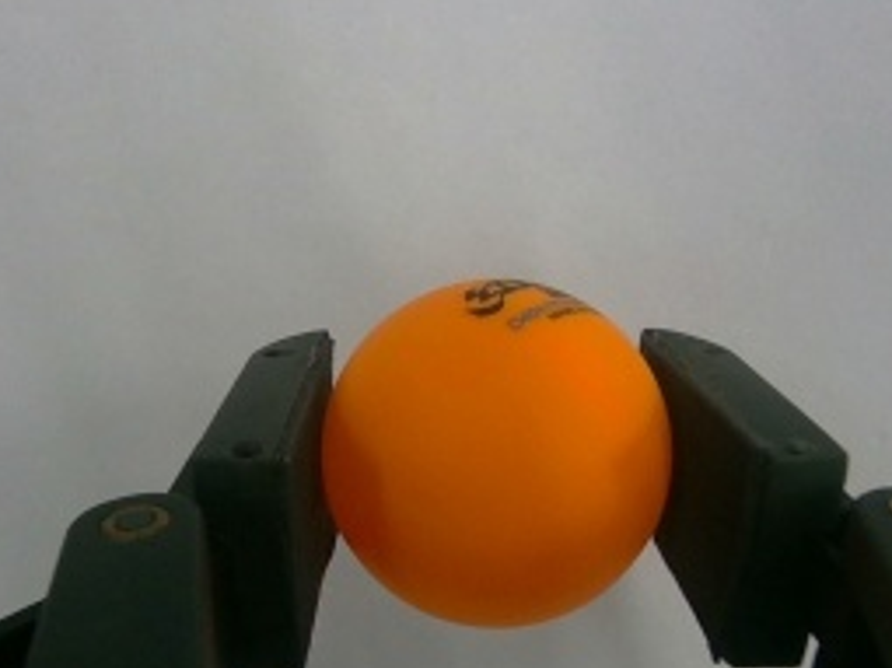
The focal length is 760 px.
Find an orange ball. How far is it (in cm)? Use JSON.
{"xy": [498, 431], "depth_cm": 8.5}
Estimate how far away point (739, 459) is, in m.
0.08
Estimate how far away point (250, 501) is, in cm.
7.6
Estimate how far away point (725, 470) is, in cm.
8.1
